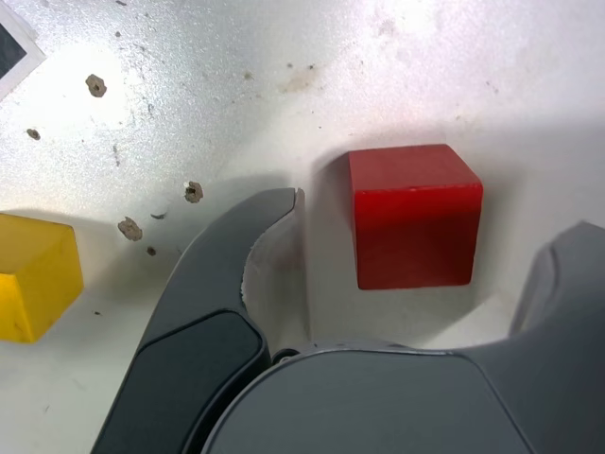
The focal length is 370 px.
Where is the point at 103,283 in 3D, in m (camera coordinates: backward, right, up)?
(-0.192, -0.103, -0.029)

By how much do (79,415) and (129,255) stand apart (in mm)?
154

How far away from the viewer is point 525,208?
158 millimetres

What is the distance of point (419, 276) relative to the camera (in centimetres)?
12.5

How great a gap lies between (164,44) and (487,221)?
5.88 inches

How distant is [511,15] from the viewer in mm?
123

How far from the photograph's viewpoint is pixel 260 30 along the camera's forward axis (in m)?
0.13

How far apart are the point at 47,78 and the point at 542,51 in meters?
0.18

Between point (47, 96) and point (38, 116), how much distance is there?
0.01m

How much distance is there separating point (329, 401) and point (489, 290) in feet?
0.51

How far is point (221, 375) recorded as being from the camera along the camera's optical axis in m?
0.06

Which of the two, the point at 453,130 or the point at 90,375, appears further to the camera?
the point at 90,375

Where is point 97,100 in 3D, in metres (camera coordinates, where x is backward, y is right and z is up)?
(-0.144, -0.080, 0.050)

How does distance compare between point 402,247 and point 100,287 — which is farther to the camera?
point 100,287

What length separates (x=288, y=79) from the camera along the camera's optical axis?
0.14 m

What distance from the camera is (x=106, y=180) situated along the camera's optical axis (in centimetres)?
16.1

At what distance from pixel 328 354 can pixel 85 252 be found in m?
0.16

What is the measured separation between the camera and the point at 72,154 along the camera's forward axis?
0.513 ft

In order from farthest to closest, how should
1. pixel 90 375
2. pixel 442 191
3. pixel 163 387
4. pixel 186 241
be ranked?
1. pixel 90 375
2. pixel 186 241
3. pixel 442 191
4. pixel 163 387

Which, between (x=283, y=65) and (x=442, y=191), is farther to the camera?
(x=283, y=65)

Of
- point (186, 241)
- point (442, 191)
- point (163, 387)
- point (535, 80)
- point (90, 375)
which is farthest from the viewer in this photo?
point (90, 375)

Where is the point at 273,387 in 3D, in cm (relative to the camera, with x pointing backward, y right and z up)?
(-5.8, -0.4, -2.5)

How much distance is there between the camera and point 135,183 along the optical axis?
16.1 cm
